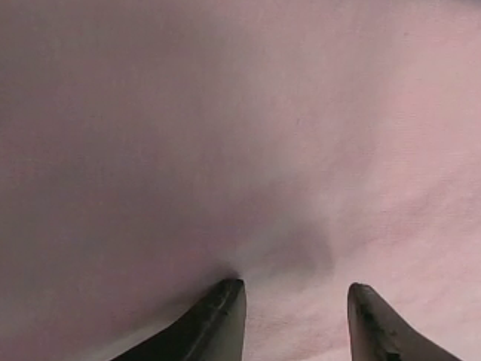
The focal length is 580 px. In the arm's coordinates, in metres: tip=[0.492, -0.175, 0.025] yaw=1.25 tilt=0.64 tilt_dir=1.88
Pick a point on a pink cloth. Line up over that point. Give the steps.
Pink cloth: pixel (70, 138)
Spot straight below the gripper: (277, 279)
Gap right in the picture ~ -0.045 m
Gap up in the picture ~ 0.048 m
Picture right, in the arm's axes = (cos(yaw), sin(yaw)) = (cos(1.25), sin(1.25)) = (0.315, 0.949)
Picture up, in the arm's axes = (-sin(yaw), cos(yaw)) = (-0.949, 0.315)
Move = gap right * picture right + gap up * picture up = -0.045 * (0.315, 0.949) + 0.048 * (-0.949, 0.315) = (-0.060, -0.028) m
Goal = tip + move = (0.492, -0.175) + (-0.060, -0.028) = (0.432, -0.203) m
Length of the move = sqrt((-0.060)**2 + (-0.028)**2) = 0.066 m
Already lined up (within 0.02 m)? 0.066 >= 0.02, so no
